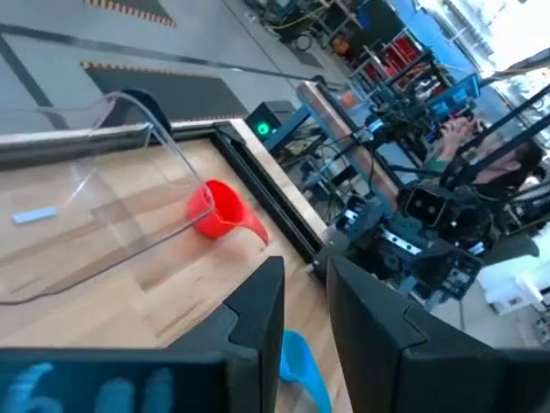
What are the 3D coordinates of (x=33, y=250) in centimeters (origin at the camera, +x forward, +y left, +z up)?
(35.1, 22.9, -4.2)

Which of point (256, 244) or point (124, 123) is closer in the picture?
point (124, 123)

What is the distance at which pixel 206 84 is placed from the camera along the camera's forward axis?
3.013 meters

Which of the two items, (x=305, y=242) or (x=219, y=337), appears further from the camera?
(x=305, y=242)

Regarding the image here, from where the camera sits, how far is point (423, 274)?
0.436 m

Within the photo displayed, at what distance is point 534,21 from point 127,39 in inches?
162.90

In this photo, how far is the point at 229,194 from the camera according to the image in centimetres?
56.6

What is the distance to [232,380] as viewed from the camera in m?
0.036

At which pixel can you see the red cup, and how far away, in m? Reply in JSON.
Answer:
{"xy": [219, 211], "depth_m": 0.562}

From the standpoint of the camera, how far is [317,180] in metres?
2.500

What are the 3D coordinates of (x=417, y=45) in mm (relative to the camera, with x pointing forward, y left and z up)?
(4462, -1723, 1944)

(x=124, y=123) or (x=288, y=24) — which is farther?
(x=288, y=24)

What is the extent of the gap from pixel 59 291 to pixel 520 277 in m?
5.226

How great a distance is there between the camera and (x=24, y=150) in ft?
1.280

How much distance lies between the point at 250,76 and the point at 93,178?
12.050ft

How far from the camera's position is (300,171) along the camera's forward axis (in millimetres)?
2523

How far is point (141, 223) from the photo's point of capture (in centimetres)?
46.8

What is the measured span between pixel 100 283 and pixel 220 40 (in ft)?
12.741

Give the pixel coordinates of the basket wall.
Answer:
(141, 126)
